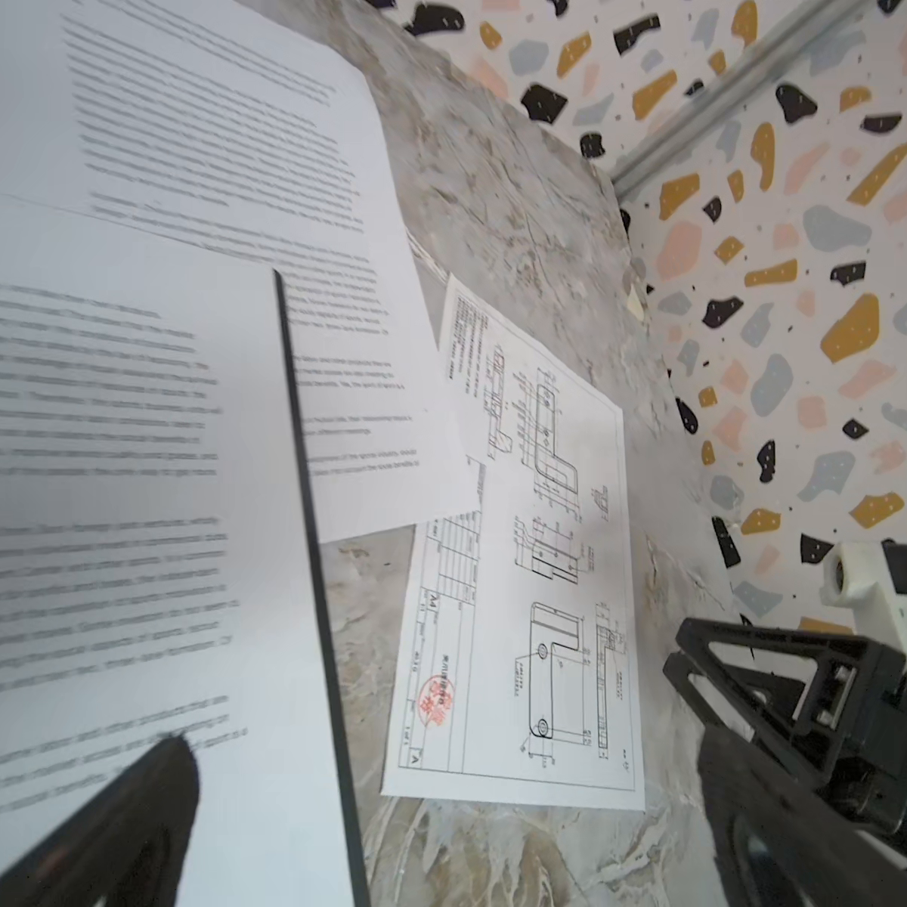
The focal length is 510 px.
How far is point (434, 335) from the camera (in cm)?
32.6
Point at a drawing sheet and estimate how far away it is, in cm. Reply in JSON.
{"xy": [516, 694], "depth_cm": 28.8}
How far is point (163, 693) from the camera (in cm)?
17.8
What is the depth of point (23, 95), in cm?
20.5
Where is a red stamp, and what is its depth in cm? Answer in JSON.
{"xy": [436, 697], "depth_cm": 25.3}
